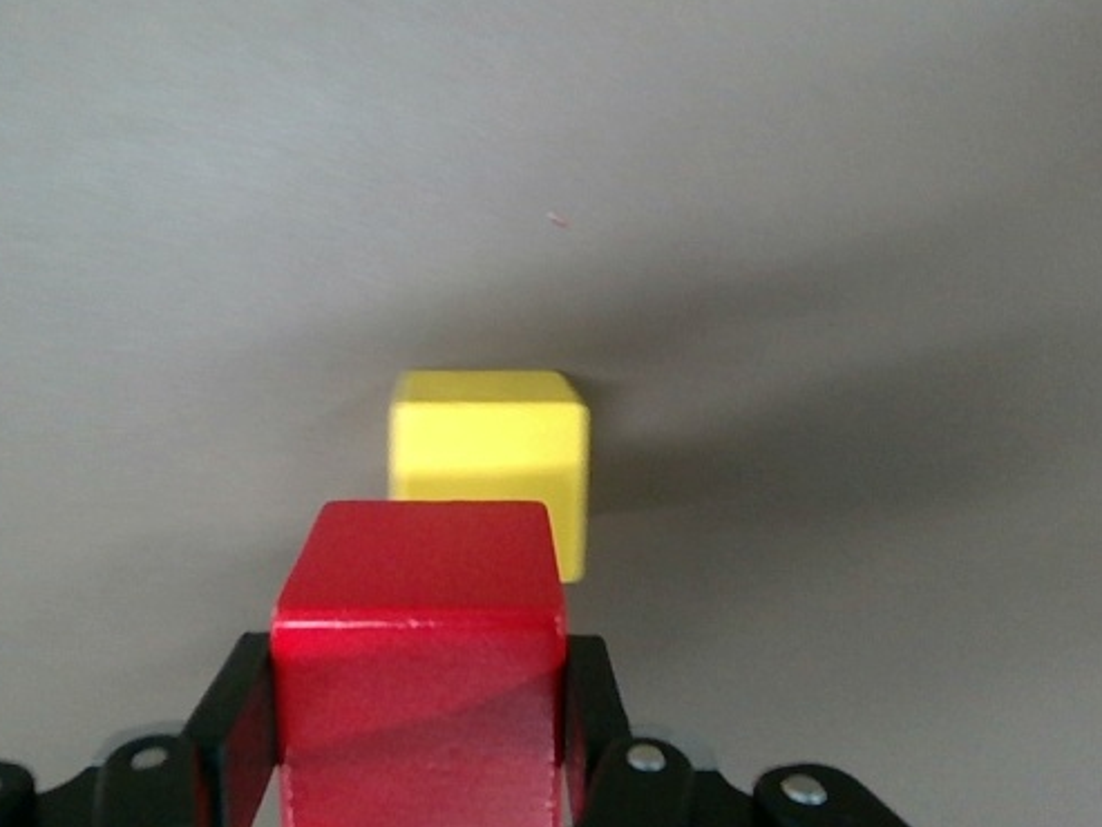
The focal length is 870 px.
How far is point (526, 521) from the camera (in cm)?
18.0
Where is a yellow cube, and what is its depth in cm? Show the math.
Location: (490, 461)
Edges: (388, 470), (589, 478)
Apparent size = sqrt((589 - 388)^2 + (478 - 470)^2) = 201 px
Actual size: about 5.3 cm
Depth = focal length * actual size / apparent size = 870 * 5.3 / 201 = 22.9 cm
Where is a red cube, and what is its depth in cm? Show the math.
Location: (419, 682)
Edges: (276, 680), (562, 680)
Apparent size = 562 - 276 = 286 px
Actual size: about 4.8 cm
Depth = focal length * actual size / apparent size = 870 * 4.8 / 286 = 14.6 cm
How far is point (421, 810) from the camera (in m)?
0.149
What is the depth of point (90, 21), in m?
0.246
